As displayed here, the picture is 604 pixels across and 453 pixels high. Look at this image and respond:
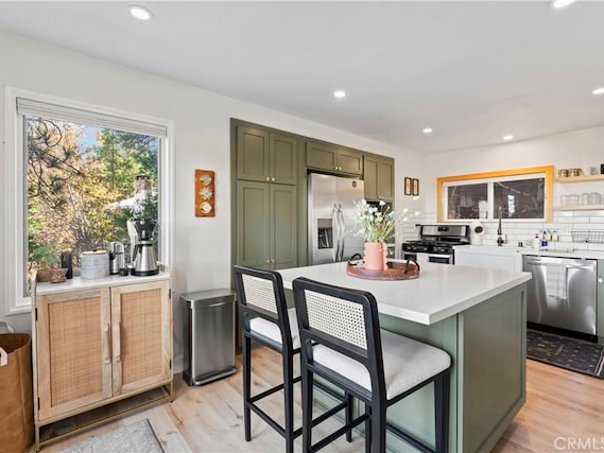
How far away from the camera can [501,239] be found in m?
4.51

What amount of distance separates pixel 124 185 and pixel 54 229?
1.88 ft

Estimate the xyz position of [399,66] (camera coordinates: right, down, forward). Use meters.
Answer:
(0.74, -1.22, 2.37)

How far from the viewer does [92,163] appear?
248 cm

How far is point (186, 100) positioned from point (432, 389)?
2833 millimetres

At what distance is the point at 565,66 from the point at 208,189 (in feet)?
9.87

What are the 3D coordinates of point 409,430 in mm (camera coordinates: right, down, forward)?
(555, 1051, 1611)

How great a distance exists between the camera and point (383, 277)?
5.94 ft

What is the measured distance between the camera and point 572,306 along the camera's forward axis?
11.1 ft

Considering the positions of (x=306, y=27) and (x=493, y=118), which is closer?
(x=306, y=27)

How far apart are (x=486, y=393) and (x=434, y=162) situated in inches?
181

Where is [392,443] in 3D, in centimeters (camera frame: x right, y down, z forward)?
(49, 117, 168)

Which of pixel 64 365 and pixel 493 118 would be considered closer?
pixel 64 365

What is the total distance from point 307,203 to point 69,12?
2523 mm

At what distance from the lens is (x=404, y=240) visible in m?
5.32

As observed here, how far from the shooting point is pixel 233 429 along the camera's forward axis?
2.01m

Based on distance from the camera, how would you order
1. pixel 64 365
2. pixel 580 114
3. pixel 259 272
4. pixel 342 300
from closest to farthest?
pixel 342 300
pixel 259 272
pixel 64 365
pixel 580 114

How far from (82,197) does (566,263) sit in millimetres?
4737

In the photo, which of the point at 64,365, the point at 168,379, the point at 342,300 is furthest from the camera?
the point at 168,379

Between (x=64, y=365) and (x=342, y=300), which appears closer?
(x=342, y=300)

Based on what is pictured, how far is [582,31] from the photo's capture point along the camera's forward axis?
188cm

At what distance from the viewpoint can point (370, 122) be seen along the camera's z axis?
3.77 m

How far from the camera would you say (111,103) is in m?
2.43
